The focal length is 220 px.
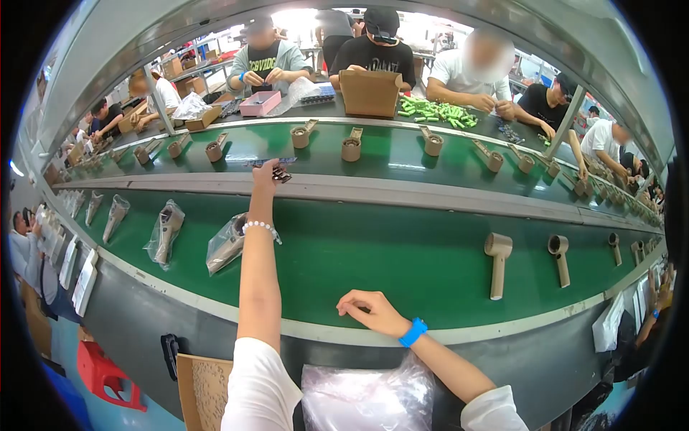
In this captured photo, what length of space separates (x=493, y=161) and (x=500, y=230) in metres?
0.295

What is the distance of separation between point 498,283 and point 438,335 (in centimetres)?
18.8

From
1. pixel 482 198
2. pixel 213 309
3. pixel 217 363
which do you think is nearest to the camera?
pixel 217 363

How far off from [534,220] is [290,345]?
2.579ft

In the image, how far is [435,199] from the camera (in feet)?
1.870

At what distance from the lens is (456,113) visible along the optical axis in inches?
34.34

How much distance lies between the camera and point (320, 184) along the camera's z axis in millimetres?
596

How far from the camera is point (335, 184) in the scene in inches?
23.31

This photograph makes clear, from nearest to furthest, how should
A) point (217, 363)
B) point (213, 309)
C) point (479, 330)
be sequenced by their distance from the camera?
1. point (217, 363)
2. point (479, 330)
3. point (213, 309)

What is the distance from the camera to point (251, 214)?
398 millimetres

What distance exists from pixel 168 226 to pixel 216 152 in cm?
34.9

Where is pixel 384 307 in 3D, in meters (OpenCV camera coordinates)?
(0.065, 0.162, 0.347)

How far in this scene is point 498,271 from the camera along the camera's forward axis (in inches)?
15.92

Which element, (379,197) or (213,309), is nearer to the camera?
(213,309)

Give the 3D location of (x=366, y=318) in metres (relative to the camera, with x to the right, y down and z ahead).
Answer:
(0.033, 0.180, 0.345)

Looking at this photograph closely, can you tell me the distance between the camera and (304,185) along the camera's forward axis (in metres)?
0.596

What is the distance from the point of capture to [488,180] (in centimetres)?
72.5

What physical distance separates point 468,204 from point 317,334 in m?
0.515

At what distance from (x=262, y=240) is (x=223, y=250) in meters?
0.163

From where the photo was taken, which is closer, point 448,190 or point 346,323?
point 346,323

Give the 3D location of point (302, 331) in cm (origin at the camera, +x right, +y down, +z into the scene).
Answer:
(-8.4, 22.4, 36.6)

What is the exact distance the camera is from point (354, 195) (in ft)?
1.895

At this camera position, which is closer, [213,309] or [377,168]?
[213,309]
